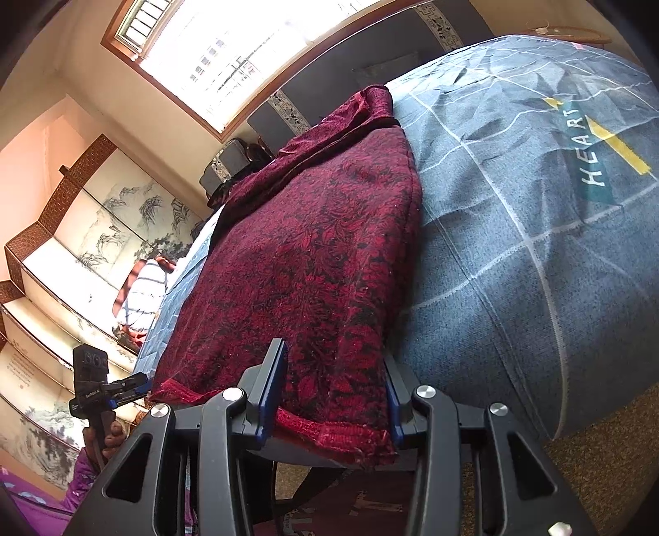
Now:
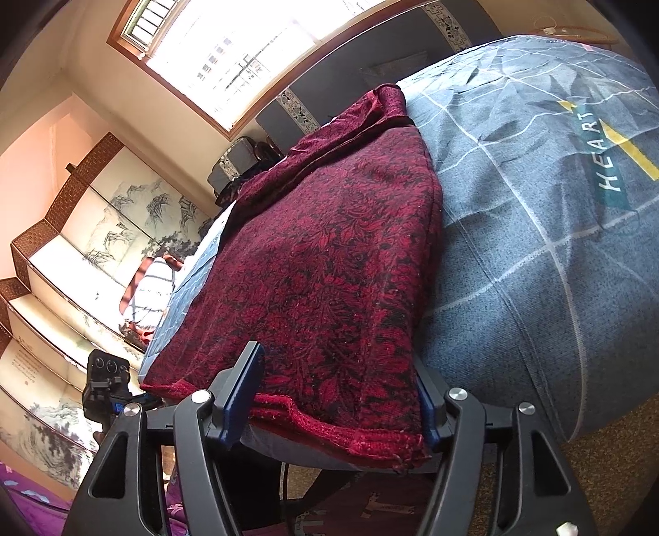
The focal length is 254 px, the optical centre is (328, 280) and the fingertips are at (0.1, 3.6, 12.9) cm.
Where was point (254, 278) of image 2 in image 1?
[240, 278]
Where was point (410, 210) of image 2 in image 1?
[386, 209]
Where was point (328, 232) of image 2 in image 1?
[310, 232]
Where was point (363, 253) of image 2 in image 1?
[343, 253]
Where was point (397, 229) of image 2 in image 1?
[373, 229]
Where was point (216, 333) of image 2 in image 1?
[203, 333]
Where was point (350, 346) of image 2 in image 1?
[328, 344]
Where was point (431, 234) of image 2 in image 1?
[407, 233]
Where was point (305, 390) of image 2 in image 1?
[285, 387]
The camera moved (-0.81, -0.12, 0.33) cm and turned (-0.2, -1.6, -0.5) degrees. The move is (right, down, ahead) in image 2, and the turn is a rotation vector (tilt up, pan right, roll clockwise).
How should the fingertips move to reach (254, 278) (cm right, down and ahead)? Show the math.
In image 1: (240, 278)
Lens distortion: small
Without the rotation = (240, 278) rotated by (0.2, 1.6, 0.5) degrees = (248, 276)
Shift in x = 248 - 254 = -6 px, too small to triangulate
Depth ≈ 23.6 cm
Right of the camera ≈ -7.1 cm
Down from the camera ≈ -0.2 cm
From the fingertips = (right, down, depth) - fingertips = (-7.1, -0.2, 23.6) - (0.1, 3.6, 12.9) = (-7.2, -3.8, 10.7) cm
Between the fingers? no
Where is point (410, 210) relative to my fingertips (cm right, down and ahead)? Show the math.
In image 1: (386, 209)
Lens distortion: too large to triangulate
Depth ≈ 13.0 cm
Right of the camera ≈ 4.5 cm
Down from the camera ≈ -3.8 cm
From the fingertips = (right, down, depth) - fingertips = (4.5, -3.8, 13.0) - (0.1, 3.6, 12.9) = (4.4, -7.4, 0.1) cm
Between the fingers? no
